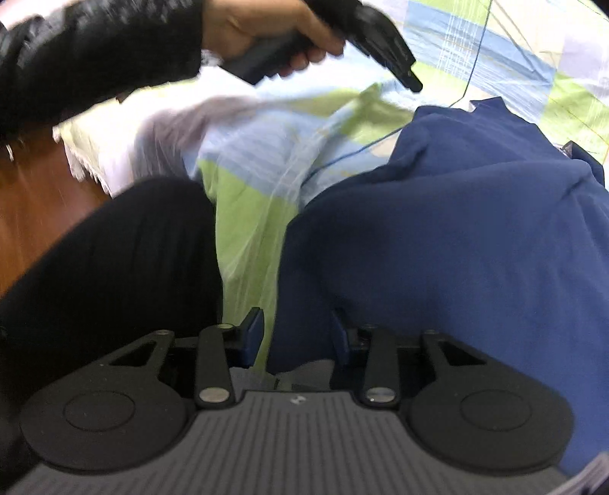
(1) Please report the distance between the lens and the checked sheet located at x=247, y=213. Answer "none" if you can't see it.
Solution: 8.7 inches
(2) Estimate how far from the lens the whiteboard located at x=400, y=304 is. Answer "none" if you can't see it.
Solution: none
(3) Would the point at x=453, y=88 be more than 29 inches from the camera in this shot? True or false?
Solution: false
